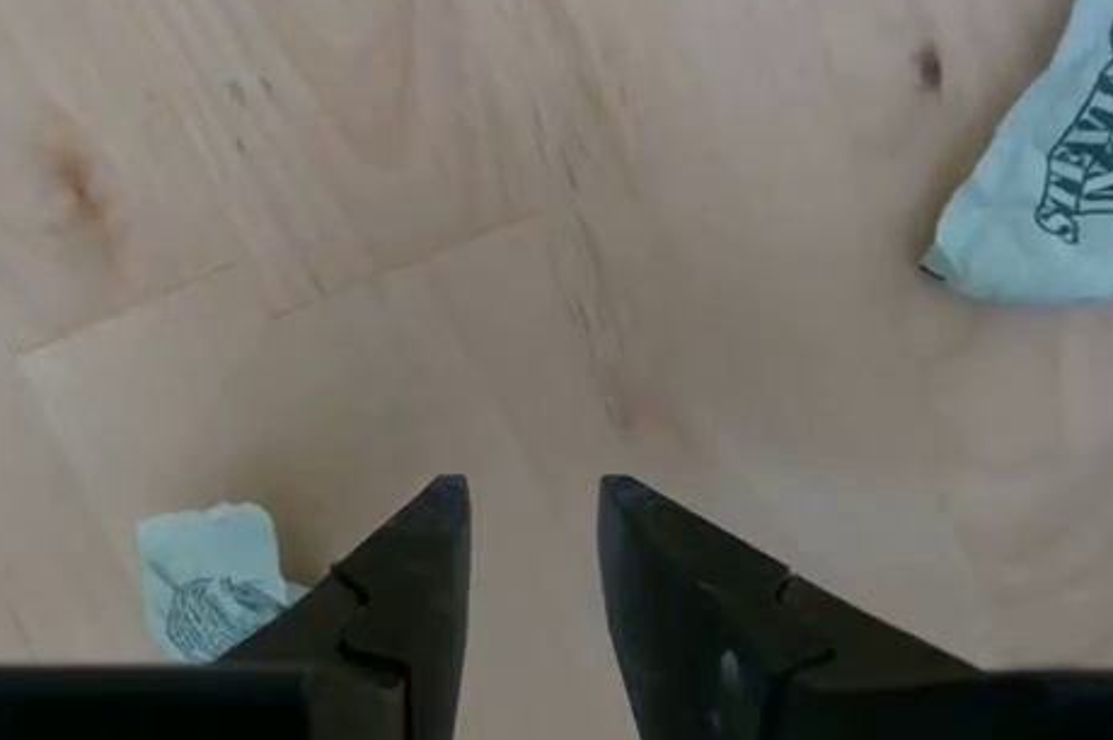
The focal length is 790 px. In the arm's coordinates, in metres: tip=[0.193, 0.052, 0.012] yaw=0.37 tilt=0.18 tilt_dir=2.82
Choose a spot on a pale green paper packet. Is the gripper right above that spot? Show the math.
Pale green paper packet: at (1087, 185)
Spot straight below the gripper: (543, 424)
Offset right in the image ≈ 0.084 m
Offset up in the image ≈ 0.045 m
Image right, in the arm's axes = (cos(yaw), sin(yaw)) = (cos(0.37), sin(0.37)) = (0.932, 0.362)
Image up, in the arm's axes = (-sin(yaw), cos(yaw)) = (-0.362, 0.932)
Move = offset right · image right + offset up · image up = 0.084 · (0.932, 0.362) + 0.045 · (-0.362, 0.932) = (0.062, 0.072) m
New position = tip + move = (0.193, 0.052) + (0.062, 0.072) = (0.255, 0.124) m
Distance to move = √(0.062² + 0.072²) = 0.095 m
Lined up (within 0.02 m)? 0.095 ≥ 0.02, so no
